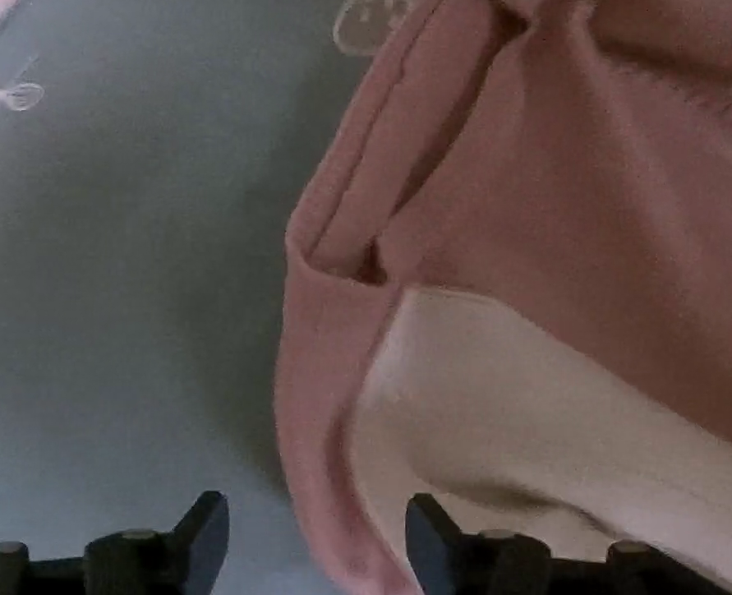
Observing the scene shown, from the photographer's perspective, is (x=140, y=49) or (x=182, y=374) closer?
(x=182, y=374)

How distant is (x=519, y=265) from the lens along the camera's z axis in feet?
0.956

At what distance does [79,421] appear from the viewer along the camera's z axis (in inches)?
13.74

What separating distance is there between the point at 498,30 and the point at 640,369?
194mm

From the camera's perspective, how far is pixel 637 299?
0.273m

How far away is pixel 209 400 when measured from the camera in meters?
0.330

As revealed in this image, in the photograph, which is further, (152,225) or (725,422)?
(152,225)

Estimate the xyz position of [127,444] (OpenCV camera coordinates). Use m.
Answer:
(-0.141, 0.085, 0.336)

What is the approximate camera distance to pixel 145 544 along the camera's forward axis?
96 millimetres

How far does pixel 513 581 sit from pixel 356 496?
7.92 inches

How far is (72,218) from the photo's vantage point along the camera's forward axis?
390mm

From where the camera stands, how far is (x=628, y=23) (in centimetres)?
29.8

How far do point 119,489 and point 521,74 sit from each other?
1.089ft

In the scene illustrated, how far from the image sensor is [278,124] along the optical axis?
36.4 centimetres

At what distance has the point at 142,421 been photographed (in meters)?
0.337

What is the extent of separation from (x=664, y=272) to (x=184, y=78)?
1.069 feet

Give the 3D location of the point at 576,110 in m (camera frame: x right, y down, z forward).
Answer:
(0.112, -0.101, 0.303)

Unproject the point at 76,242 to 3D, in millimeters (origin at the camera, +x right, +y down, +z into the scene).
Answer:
(-195, -41, 384)

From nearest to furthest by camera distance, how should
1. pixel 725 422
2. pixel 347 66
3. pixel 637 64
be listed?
pixel 725 422 → pixel 637 64 → pixel 347 66

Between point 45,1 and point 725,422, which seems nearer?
point 725,422

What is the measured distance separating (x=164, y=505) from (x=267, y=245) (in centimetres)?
16.0

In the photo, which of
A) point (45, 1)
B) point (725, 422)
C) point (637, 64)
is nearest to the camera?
point (725, 422)

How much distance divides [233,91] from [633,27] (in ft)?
0.821
